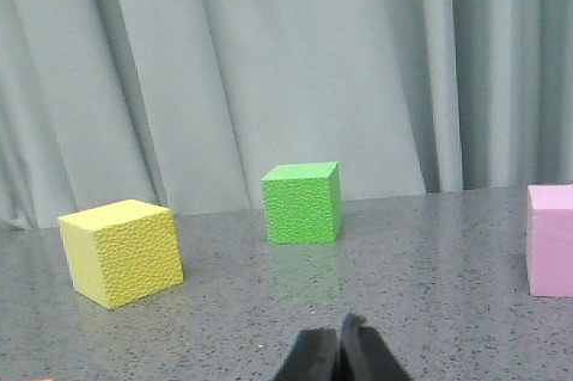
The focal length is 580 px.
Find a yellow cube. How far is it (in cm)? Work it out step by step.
Position in the image: (122, 250)
Endpoints: (70, 266), (176, 239)
Size in the image = √((176 - 70)² + (266 - 239)²) = 109 px
True size ≈ 8.3 cm
Distance = focal length · true size / size in the image = 580 · 8.3 / 109 = 44.2 cm
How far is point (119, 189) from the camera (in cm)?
63.5
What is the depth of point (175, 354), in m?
0.347
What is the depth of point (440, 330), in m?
0.348
